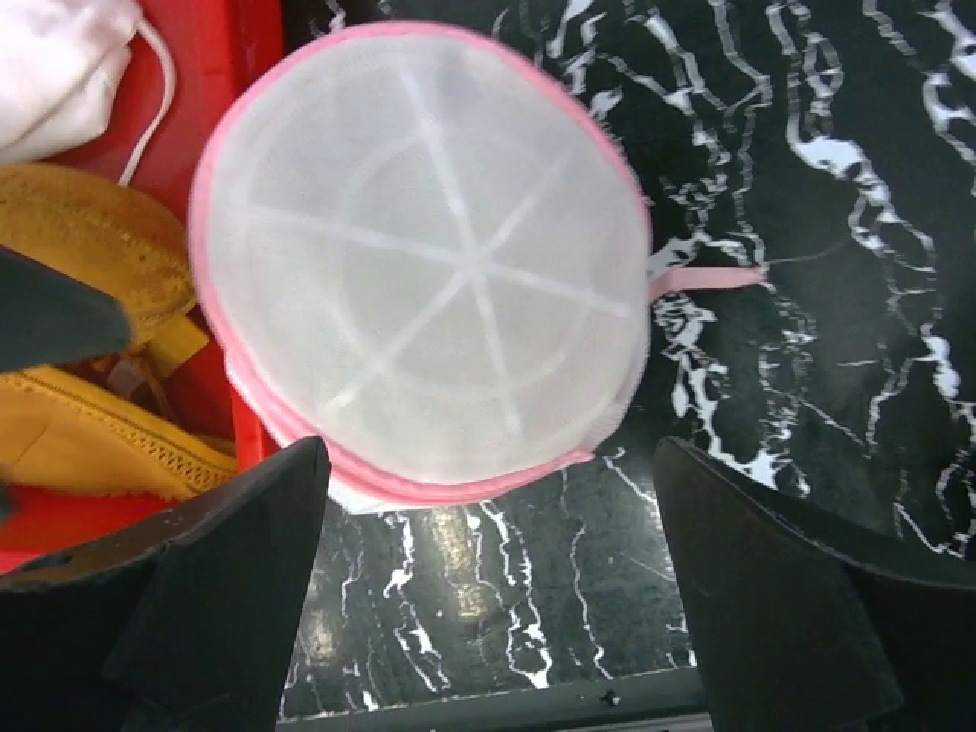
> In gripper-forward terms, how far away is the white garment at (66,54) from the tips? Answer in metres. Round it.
0.23 metres in the pointing direction.
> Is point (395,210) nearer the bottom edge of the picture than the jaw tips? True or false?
False.
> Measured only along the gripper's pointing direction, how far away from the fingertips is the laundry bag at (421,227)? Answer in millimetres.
Roughly 76 millimetres ahead of the tips.
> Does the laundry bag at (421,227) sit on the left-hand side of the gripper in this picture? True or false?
true
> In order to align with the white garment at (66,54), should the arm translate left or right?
The white garment at (66,54)? left.
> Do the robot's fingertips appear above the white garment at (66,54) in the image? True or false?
False.
